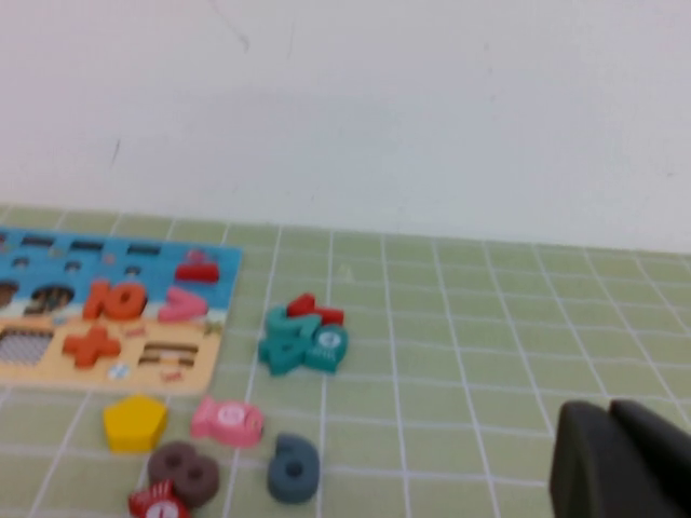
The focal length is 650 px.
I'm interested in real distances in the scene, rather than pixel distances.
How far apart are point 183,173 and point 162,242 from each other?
7.4cm

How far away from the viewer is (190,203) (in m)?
0.61

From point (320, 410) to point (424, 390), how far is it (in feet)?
0.24

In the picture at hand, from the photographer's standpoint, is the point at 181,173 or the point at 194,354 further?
the point at 181,173

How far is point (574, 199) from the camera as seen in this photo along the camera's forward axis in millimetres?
604

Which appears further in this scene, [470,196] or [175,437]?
[470,196]

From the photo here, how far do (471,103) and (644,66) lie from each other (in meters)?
0.14

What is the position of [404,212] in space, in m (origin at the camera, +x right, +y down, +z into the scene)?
(0.063, -0.052, 0.612)

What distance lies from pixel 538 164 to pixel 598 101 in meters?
0.07

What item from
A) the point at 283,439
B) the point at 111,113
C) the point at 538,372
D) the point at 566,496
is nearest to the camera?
the point at 566,496

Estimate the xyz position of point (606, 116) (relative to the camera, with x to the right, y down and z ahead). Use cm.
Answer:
(23.2, -13.1, 56.6)

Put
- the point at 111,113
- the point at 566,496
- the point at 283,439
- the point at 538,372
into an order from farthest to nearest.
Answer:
1. the point at 111,113
2. the point at 538,372
3. the point at 283,439
4. the point at 566,496

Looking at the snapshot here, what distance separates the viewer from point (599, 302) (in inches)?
21.55

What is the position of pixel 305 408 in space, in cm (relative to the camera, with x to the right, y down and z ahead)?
(-2.0, 8.7, 40.4)

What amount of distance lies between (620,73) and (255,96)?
306 mm

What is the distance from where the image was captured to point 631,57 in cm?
54.1

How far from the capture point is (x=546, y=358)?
473 millimetres

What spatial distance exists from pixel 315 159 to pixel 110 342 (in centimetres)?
25.3

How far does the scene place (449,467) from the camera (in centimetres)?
37.5

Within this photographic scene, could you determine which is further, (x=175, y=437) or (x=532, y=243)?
(x=532, y=243)

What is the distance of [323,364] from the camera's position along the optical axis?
0.43 metres

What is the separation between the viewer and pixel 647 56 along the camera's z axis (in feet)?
1.77

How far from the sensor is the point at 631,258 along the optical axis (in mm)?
620
